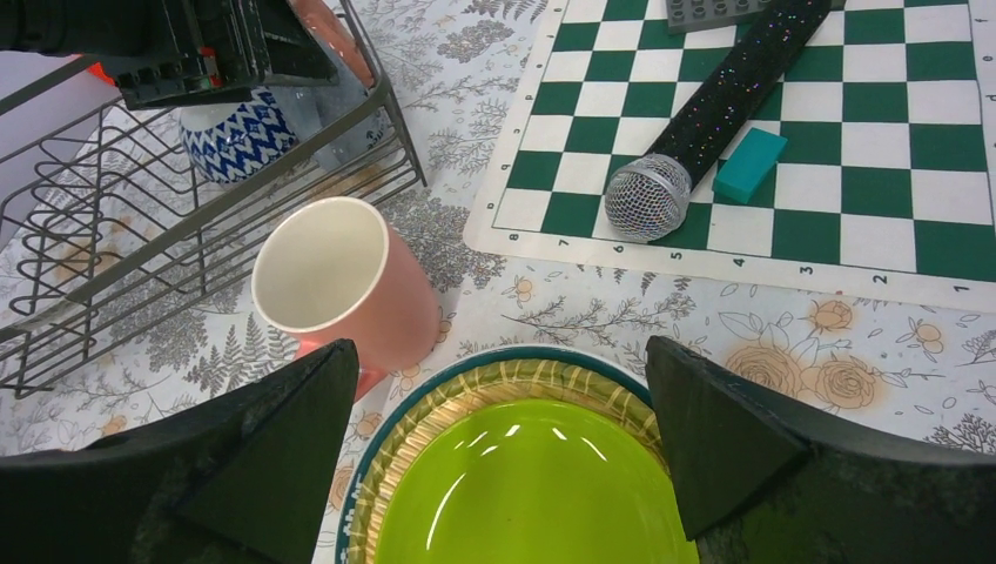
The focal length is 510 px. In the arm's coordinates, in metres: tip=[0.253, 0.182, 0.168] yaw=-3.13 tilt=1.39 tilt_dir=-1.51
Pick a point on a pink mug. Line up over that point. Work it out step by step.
Pink mug: at (341, 284)
Going straight down, the gripper lands at: (572, 441)
Error right in the picture ~ -0.139 m
Error up in the picture ~ 0.103 m
Picture right, in the arm's axes = (cos(yaw), sin(yaw)) = (cos(-3.13), sin(-3.13)) = (-1.000, -0.012)
Picture up, in the arm's axes = (-sin(yaw), cos(yaw)) = (0.012, -1.000)
Move = error right * picture right + error up * picture up = -0.139 * (-1.000, -0.012) + 0.103 * (0.012, -1.000) = (0.140, -0.101) m
Goal = tip + move = (0.253, 0.182) + (0.140, -0.101) = (0.393, 0.081) m
Length of the move = sqrt(0.140**2 + (-0.101)**2) = 0.173 m
Lined up to begin with (within 0.02 m)? 0.173 >= 0.02, so no
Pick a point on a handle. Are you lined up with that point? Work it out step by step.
Handle: at (371, 375)
Going straight down, the gripper lands at: (572, 441)
Error right in the picture ~ -0.123 m
Error up in the picture ~ 0.049 m
Picture right, in the arm's axes = (cos(yaw), sin(yaw)) = (cos(-3.13), sin(-3.13)) = (-1.000, -0.012)
Picture up, in the arm's axes = (-sin(yaw), cos(yaw)) = (0.012, -1.000)
Move = error right * picture right + error up * picture up = -0.123 * (-1.000, -0.012) + 0.049 * (0.012, -1.000) = (0.124, -0.048) m
Goal = tip + move = (0.253, 0.182) + (0.124, -0.048) = (0.377, 0.134) m
Length of the move = sqrt(0.124**2 + (-0.048)**2) = 0.133 m
Lined up (within 0.02 m)? 0.133 >= 0.02, so no
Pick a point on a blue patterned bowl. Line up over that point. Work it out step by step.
Blue patterned bowl: at (236, 135)
Going straight down, the gripper lands at: (572, 441)
Error right in the picture ~ -0.258 m
Error up in the picture ~ 0.257 m
Picture right, in the arm's axes = (cos(yaw), sin(yaw)) = (cos(-3.13), sin(-3.13)) = (-1.000, -0.012)
Picture up, in the arm's axes = (-sin(yaw), cos(yaw)) = (0.012, -1.000)
Move = error right * picture right + error up * picture up = -0.258 * (-1.000, -0.012) + 0.257 * (0.012, -1.000) = (0.261, -0.254) m
Goal = tip + move = (0.253, 0.182) + (0.261, -0.254) = (0.514, -0.072) m
Length of the move = sqrt(0.261**2 + (-0.254)**2) = 0.364 m
Lined up to begin with (within 0.02 m)? 0.364 >= 0.02, so no
